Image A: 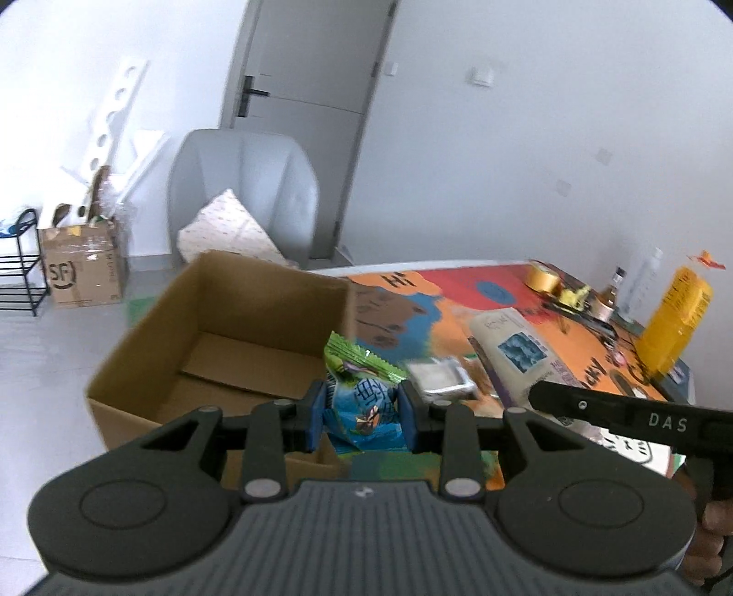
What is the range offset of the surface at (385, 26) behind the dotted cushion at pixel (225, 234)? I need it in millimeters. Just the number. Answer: 645
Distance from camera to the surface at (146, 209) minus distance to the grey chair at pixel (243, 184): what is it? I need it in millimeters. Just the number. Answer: 501
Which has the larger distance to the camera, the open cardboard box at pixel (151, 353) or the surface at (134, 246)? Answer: surface at (134, 246)
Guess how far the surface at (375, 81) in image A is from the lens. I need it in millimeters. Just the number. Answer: 1726
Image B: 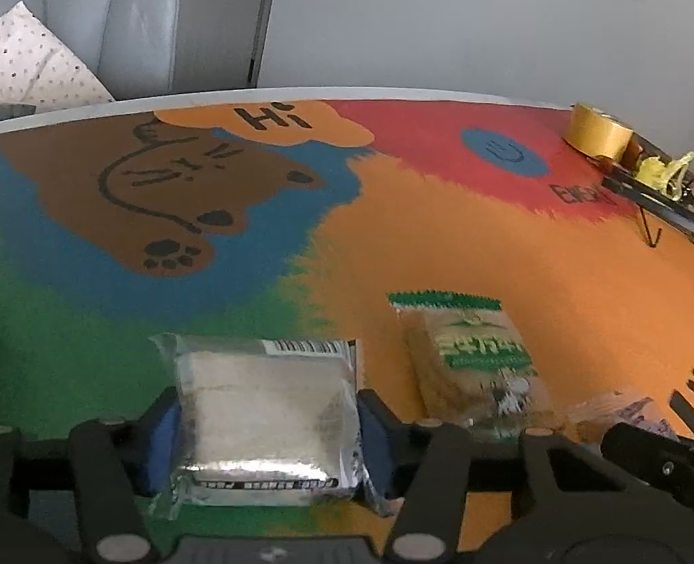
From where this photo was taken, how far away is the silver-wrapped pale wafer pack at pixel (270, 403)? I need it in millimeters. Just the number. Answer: 140
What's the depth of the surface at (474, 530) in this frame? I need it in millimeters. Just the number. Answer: 159
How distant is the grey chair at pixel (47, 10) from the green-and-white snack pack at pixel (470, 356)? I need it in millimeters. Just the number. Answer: 885
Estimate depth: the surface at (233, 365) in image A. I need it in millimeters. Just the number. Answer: 317
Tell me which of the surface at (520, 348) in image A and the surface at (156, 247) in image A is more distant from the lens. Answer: surface at (156, 247) in image A
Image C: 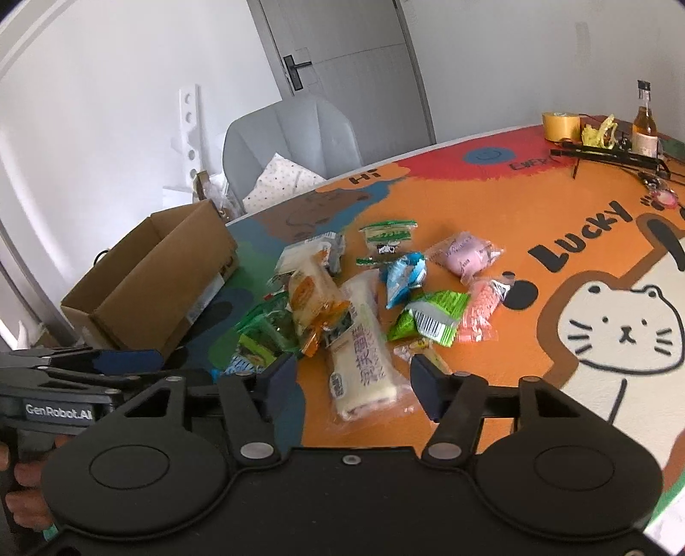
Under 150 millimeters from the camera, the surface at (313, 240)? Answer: no
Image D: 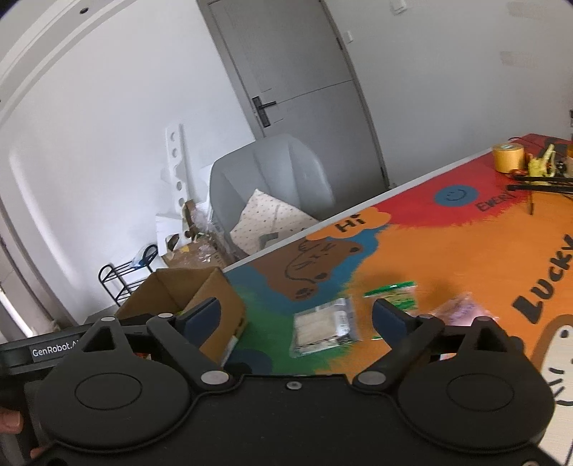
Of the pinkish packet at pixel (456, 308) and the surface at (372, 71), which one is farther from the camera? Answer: surface at (372, 71)
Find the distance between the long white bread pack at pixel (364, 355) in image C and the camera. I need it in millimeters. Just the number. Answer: 194
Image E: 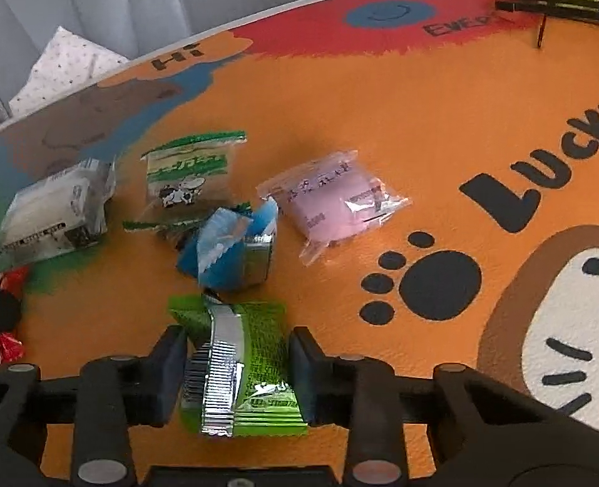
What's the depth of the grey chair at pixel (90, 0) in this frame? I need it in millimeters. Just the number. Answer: 862
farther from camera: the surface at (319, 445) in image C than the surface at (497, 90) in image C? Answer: no
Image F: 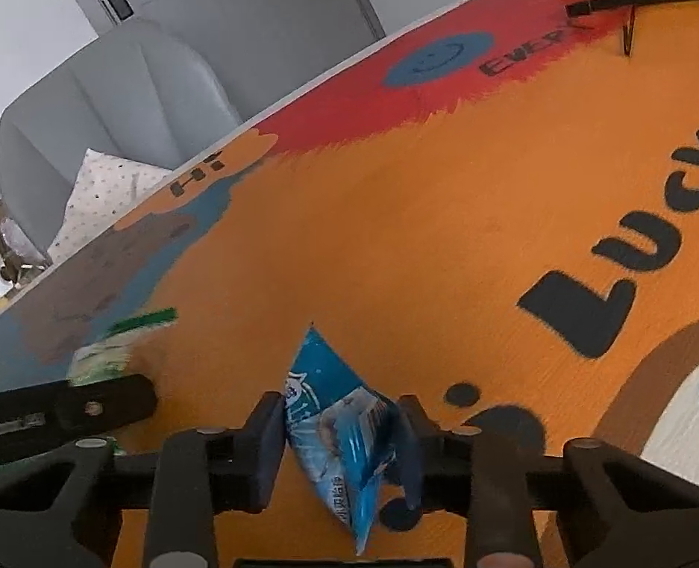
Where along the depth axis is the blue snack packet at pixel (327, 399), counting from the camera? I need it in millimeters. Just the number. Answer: 138
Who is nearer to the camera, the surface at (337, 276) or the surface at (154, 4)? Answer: surface at (337, 276)
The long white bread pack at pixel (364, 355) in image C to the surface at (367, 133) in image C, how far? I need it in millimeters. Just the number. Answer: 1919
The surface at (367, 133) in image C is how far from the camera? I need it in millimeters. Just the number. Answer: 1846
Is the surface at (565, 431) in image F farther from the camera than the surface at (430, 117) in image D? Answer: no
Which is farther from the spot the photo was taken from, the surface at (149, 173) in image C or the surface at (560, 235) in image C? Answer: surface at (149, 173) in image C
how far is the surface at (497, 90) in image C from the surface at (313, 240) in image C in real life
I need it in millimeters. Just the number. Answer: 1256
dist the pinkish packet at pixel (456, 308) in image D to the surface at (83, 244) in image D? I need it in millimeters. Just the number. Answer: 2517
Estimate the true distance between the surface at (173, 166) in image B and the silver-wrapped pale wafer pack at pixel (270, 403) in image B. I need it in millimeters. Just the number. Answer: 197
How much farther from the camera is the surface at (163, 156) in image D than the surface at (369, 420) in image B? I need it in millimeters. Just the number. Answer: 1547
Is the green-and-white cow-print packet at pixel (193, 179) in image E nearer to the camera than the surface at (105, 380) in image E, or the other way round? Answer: surface at (105, 380) in image E
